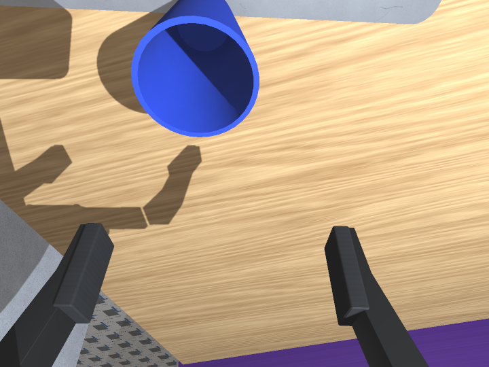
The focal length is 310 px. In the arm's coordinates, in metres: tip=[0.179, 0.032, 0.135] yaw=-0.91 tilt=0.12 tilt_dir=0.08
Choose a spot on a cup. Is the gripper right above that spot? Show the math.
Cup: pixel (196, 70)
Going straight down, the gripper lands at: (218, 70)
Gap right in the picture: about -0.015 m
Gap up in the picture: about 0.017 m
Picture right, in the arm's axes = (cos(yaw), sin(yaw)) = (cos(-0.91), sin(-0.91)) = (0.614, -0.790)
Picture up, in the arm's axes = (-sin(yaw), cos(yaw)) = (0.790, 0.614)
Move = gap right * picture right + gap up * picture up = -0.015 * (0.614, -0.790) + 0.017 * (0.790, 0.614) = (0.004, 0.022) m
Target = tip + move = (0.179, 0.032) + (0.004, 0.022) = (0.183, 0.054) m
Length of the move = sqrt(0.004^2 + 0.022^2) = 0.022 m
Lined up (within 0.02 m)? 0.022 >= 0.02, so no
